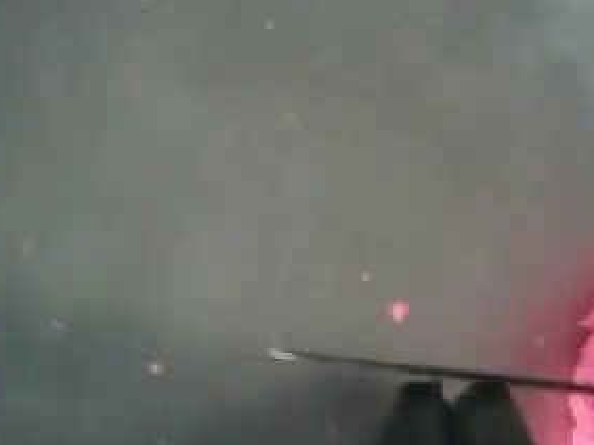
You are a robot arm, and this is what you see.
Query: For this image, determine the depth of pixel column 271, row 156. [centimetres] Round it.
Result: Around 13 centimeters.
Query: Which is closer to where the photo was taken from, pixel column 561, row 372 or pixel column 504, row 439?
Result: Pixel column 504, row 439.
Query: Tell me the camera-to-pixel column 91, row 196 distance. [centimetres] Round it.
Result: Around 12 centimeters.
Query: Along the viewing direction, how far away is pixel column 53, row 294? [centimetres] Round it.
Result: Around 12 centimeters.
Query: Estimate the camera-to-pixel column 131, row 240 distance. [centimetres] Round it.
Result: Around 13 centimeters.
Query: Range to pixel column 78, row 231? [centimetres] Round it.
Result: Around 12 centimeters.
